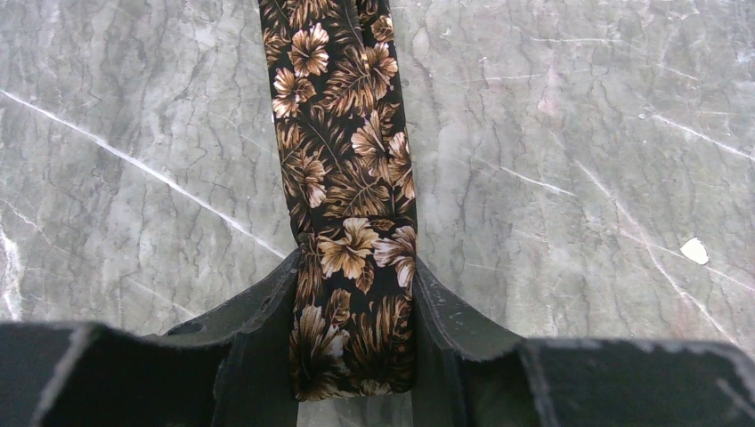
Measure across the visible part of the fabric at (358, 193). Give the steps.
True size ~ 5.2 cm
Edges: (286, 200), (414, 189)
Size in the image = sqrt((414 - 286)**2 + (200 - 189)**2) = 128 px
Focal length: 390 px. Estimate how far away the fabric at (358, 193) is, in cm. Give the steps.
Depth = focal length * true size / size in the image = 390 * 5.2 / 128 = 15.8 cm
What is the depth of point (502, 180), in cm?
16.0
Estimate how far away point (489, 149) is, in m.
0.164
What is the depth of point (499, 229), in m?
0.156
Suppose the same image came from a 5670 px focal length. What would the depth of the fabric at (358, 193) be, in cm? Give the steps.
Depth = focal length * true size / size in the image = 5670 * 5.2 / 128 = 230.3 cm
